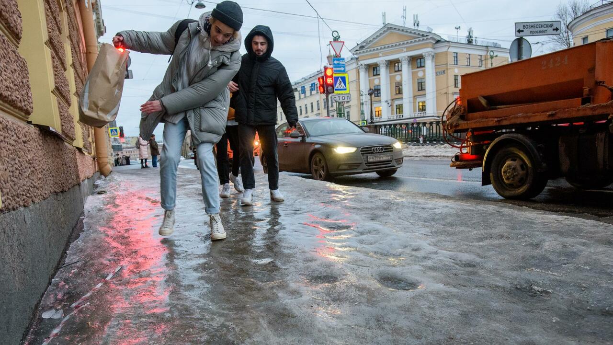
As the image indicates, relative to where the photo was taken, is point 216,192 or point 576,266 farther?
point 216,192

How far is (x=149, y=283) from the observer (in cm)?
233

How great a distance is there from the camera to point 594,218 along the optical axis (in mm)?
4078

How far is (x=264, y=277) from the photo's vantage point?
94.2 inches

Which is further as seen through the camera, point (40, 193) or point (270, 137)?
point (270, 137)

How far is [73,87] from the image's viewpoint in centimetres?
552

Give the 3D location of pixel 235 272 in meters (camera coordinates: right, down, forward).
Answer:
(-0.42, 0.60, 2.49)

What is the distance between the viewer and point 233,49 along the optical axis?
3256mm

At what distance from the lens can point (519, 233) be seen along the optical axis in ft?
10.5

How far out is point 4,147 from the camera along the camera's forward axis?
5.65 ft

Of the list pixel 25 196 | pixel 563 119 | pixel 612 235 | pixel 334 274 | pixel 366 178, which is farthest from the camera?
pixel 366 178

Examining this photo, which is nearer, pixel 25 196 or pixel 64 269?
pixel 25 196

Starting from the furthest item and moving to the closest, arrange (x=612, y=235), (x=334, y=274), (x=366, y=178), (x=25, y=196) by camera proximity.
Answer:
(x=366, y=178)
(x=612, y=235)
(x=334, y=274)
(x=25, y=196)

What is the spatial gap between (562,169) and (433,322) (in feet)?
13.7

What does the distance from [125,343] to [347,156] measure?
6.77 meters

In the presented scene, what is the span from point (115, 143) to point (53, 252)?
71.9 m

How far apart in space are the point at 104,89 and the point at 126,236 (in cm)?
130

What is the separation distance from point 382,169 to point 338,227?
204 inches

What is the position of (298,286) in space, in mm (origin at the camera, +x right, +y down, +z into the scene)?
(-45, 606, 2230)

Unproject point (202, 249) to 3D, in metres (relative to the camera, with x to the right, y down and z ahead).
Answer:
(-0.75, 0.56, 3.03)

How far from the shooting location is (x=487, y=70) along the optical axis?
6.07 metres

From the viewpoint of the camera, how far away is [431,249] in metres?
2.85

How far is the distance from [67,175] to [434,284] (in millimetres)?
2882
